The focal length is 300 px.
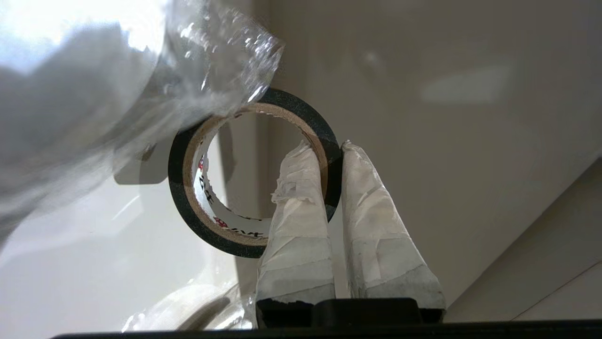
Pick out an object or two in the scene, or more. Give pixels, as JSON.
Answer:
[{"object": "tape roll", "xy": [253, 172]}, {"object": "clear plastic bag", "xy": [221, 66]}]

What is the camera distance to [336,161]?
4.96 inches

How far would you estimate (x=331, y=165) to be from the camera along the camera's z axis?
0.414 ft
